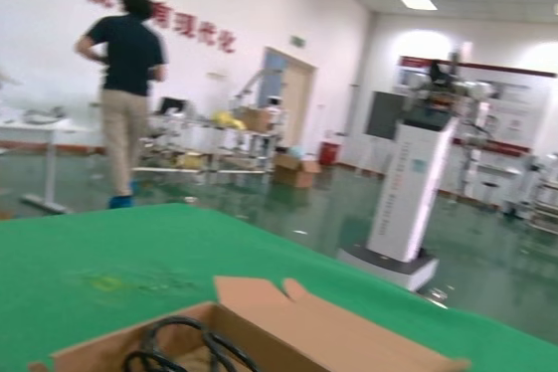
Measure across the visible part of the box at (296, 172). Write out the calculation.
Real size ~ 62.0 cm
Edge pixels: (274, 167), (315, 176)
Size in the image = sqrt((315 - 274)**2 + (176 - 167)**2) = 42 px
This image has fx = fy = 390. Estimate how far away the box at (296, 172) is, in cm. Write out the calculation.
Distance from the camera = focal length * real size / size in the image = 390 * 62.0 / 42 = 575.7 cm
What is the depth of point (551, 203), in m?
5.803
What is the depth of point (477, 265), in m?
3.735
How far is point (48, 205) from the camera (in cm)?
301.5
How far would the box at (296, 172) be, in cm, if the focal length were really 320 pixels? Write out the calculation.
Distance from the camera = focal length * real size / size in the image = 320 * 62.0 / 42 = 472.4 cm
